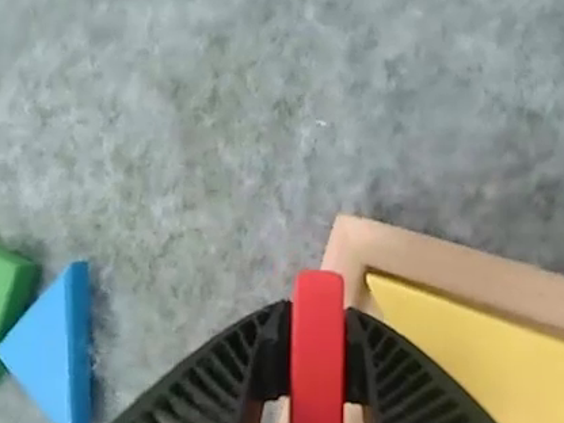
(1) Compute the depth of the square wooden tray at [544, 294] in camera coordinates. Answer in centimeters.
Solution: about 13.7 centimeters
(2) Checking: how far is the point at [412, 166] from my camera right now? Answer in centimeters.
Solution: about 16.1 centimeters
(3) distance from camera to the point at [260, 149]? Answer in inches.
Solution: about 7.4 inches
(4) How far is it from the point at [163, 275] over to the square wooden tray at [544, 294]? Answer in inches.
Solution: about 4.5 inches
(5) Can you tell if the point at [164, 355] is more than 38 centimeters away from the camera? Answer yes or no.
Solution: no
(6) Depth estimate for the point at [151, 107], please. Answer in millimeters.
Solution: about 204 millimeters
